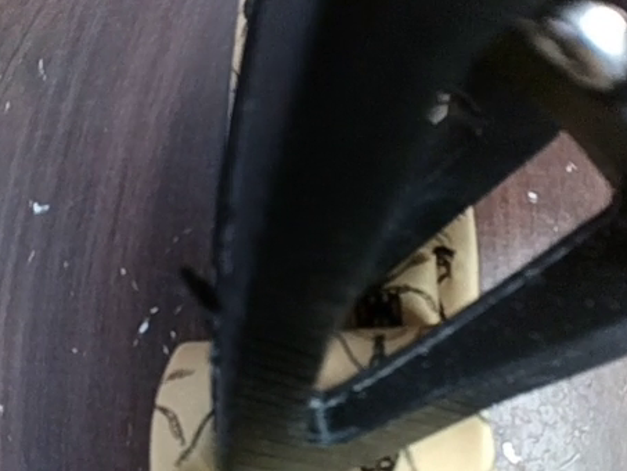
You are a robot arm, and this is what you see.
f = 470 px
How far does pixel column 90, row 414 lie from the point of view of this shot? Around 10.4 centimeters.
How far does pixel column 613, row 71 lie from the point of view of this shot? I'd say 2.3 centimeters.
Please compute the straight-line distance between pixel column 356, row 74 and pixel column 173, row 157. That's roughly 11.8 centimeters.
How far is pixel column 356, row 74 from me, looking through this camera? The camera is 2.3 centimeters from pixel column 356, row 74.
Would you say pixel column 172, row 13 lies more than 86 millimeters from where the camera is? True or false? true
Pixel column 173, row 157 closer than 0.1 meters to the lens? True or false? false
